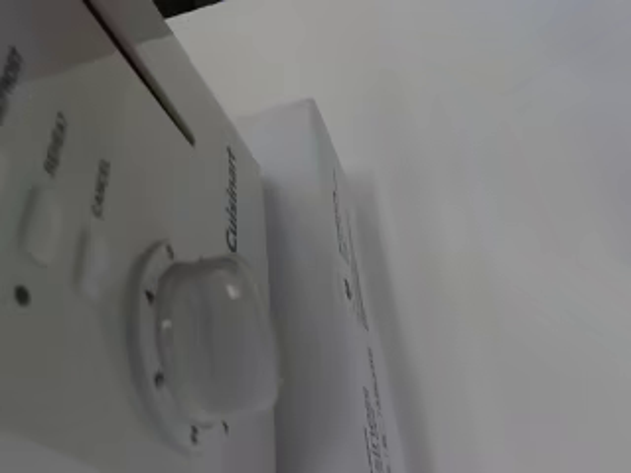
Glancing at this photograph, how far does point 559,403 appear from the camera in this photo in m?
0.22

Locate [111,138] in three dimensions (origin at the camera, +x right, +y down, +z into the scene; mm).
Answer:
(-44, -21, 128)

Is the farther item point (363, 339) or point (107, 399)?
point (363, 339)

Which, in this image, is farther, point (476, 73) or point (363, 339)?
point (476, 73)

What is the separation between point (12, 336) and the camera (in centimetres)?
8.7

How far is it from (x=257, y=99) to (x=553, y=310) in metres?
0.21

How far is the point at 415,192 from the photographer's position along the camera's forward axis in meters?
0.28

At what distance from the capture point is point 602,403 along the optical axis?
0.21 meters

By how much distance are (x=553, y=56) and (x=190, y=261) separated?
0.24 meters

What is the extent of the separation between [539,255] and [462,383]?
0.209 ft

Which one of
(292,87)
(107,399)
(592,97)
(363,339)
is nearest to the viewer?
(107,399)

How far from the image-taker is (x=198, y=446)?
0.426ft

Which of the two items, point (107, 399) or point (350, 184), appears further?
point (350, 184)

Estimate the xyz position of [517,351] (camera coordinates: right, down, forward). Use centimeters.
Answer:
(7.6, 4.4, 23.0)

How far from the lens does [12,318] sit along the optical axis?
3.47 inches

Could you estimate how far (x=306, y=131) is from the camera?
0.25 m

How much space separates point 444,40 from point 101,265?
276 mm

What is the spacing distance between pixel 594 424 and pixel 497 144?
0.13m

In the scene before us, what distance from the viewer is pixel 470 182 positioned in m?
0.28

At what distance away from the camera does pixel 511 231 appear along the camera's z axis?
10.19 inches

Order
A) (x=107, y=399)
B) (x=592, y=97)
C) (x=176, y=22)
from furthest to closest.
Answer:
(x=176, y=22), (x=592, y=97), (x=107, y=399)

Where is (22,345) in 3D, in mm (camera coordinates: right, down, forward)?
(-43, 16, 89)

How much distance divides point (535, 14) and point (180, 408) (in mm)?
295
